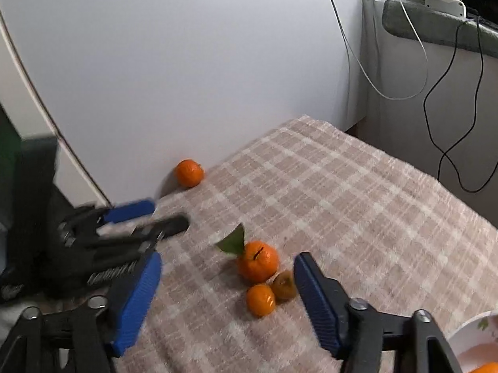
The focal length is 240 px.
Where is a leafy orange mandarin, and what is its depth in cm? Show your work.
Location: (257, 262)
Opposite edges: (241, 254), (276, 273)
Size in the image = √((276 − 241)² + (273 − 254)²) = 40 px
True size ≈ 3.5 cm
Depth = focal length × true size ÷ size in the image = 240 × 3.5 ÷ 40 = 21.0 cm
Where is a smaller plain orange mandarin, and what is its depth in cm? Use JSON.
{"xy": [260, 299], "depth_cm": 18.5}
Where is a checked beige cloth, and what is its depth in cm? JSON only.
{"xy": [361, 227], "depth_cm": 22.2}
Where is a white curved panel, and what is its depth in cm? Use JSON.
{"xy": [164, 60], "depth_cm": 26.1}
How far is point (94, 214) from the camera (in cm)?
21.3
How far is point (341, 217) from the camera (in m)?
0.24
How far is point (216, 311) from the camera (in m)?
0.20
